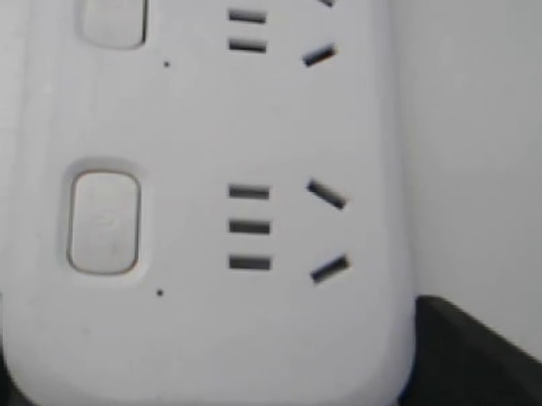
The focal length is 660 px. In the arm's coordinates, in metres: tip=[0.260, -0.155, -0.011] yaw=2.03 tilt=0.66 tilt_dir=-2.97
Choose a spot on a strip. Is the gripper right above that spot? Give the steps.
Strip: pixel (205, 350)
Going straight down, the gripper lands at: (211, 373)
Gap right in the image ≈ -0.007 m
Gap up in the image ≈ 0.002 m
Image right, in the arm's axes = (cos(yaw), sin(yaw)) = (cos(2.03), sin(2.03)) = (-0.443, 0.896)
Image up, in the arm's axes = (-sin(yaw), cos(yaw)) = (-0.896, -0.443)
Move = gap right × image right + gap up × image up = -0.007 × (-0.443, 0.896) + 0.002 × (-0.896, -0.443) = (0.001, -0.007) m
New position = tip + move = (0.260, -0.155) + (0.001, -0.007) = (0.261, -0.162) m
Length of the move = √(0.001² + (-0.007)²) = 0.007 m
Lined up (within 0.02 m)? 0.007 < 0.02, so yes
